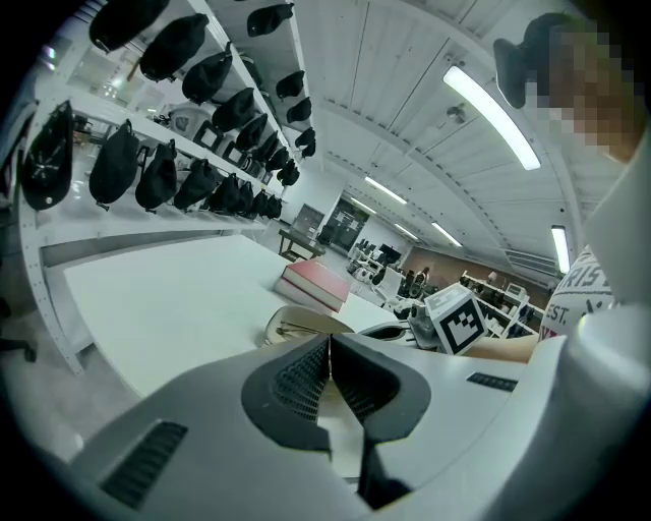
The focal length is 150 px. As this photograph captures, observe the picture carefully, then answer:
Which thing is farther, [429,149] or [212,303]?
[429,149]

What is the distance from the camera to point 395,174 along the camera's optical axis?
3086 mm

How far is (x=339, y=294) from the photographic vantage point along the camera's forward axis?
37.8 centimetres

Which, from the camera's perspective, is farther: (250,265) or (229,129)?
(229,129)

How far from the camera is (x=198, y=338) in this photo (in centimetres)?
15.6

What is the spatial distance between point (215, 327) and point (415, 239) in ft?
15.613

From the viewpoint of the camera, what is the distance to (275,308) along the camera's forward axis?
312mm

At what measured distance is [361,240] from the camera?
418.6 cm

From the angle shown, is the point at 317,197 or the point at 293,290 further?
the point at 317,197

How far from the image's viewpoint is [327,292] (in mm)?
360

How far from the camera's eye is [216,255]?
35.5 centimetres

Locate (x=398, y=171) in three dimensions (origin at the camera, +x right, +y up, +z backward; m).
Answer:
(1.562, 1.898, -2.900)

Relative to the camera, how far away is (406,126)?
167.8 centimetres

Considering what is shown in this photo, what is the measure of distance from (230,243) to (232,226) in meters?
0.781

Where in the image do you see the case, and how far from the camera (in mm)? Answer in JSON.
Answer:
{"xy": [297, 327], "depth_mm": 252}

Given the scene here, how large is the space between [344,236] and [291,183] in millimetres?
2726

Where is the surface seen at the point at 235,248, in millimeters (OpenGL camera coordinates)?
(-295, 32, -458)

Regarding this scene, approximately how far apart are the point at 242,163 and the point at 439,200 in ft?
12.401
